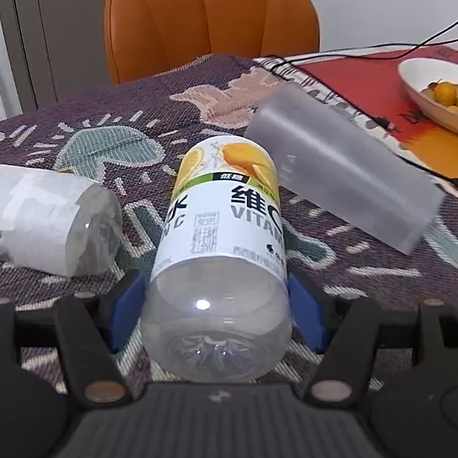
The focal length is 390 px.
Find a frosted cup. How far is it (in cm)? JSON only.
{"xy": [325, 159], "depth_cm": 27.9}
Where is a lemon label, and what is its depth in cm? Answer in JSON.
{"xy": [224, 208], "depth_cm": 16.1}
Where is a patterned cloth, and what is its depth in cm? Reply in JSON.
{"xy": [126, 136], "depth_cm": 38.0}
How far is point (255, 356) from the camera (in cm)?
12.9
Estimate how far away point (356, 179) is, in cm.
27.0
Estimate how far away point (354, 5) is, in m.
0.950
